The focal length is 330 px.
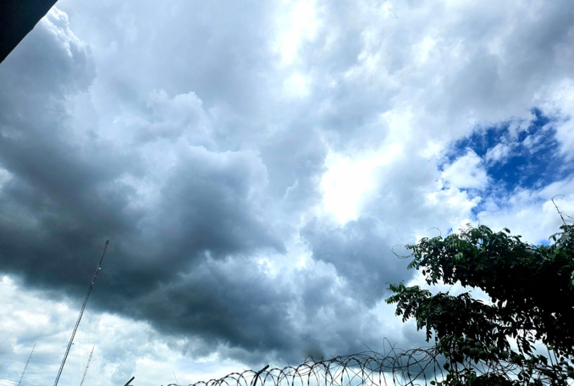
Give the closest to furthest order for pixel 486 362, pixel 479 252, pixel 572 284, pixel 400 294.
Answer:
pixel 486 362, pixel 572 284, pixel 479 252, pixel 400 294

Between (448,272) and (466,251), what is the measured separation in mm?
927

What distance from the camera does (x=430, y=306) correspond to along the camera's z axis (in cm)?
905

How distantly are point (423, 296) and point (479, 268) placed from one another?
202 centimetres

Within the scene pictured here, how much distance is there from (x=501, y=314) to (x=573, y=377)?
3.36 meters

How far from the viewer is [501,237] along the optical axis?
8.38 m

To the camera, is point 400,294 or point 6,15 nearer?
point 6,15

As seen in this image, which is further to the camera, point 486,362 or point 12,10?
point 486,362

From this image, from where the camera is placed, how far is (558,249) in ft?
24.4

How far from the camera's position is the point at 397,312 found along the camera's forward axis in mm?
9844

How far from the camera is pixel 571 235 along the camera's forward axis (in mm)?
7703

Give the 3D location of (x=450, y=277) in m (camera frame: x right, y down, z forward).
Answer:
(4.63, 2.39, 9.24)

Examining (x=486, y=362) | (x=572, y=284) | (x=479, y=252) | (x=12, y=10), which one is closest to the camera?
(x=12, y=10)

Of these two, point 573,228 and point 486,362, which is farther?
point 573,228

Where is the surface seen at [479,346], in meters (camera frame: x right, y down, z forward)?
(3.99, 3.18, 6.75)

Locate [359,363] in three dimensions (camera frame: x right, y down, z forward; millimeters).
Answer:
(1192, 2796, 5352)

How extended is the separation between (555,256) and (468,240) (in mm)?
1873

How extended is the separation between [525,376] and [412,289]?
4468mm

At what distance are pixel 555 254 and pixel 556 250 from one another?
0.10 metres

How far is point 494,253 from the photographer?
27.4ft

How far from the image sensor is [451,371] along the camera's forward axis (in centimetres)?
643

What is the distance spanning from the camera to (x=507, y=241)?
8.39 m

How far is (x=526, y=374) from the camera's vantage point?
532 centimetres
